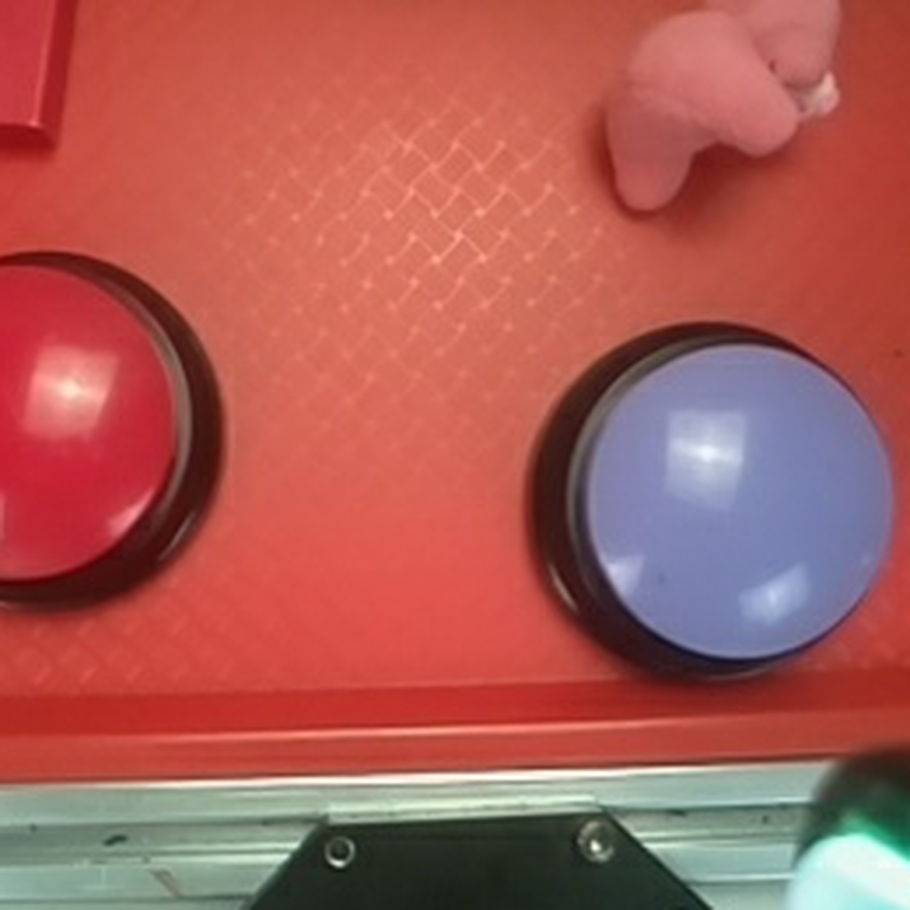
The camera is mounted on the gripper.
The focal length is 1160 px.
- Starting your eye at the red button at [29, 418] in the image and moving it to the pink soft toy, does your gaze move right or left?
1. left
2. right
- 2.
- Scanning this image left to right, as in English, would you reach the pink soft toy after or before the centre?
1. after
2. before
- 1.
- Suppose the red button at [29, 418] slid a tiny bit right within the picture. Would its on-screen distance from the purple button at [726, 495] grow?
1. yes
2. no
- 2.
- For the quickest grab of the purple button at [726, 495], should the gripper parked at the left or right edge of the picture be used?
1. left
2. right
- 2.
